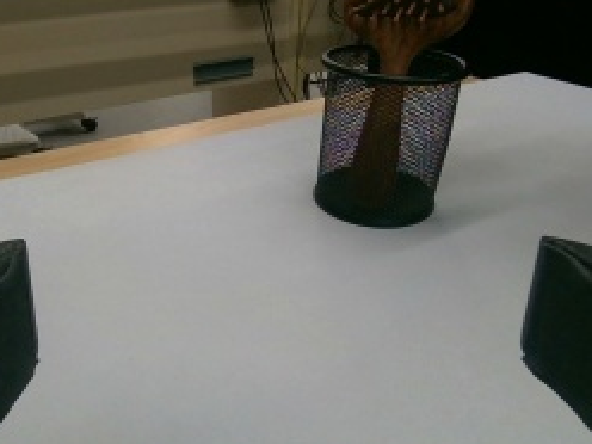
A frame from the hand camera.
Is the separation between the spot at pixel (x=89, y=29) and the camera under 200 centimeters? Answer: yes
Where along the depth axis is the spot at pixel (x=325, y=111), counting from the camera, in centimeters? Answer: 34.3 centimeters
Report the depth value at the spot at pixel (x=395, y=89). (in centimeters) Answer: 30.1 centimeters
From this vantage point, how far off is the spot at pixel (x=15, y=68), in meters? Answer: 1.254 meters
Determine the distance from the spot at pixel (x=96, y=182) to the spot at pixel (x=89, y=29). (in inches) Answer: 44.6 inches
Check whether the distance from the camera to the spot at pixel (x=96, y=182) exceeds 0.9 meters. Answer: no
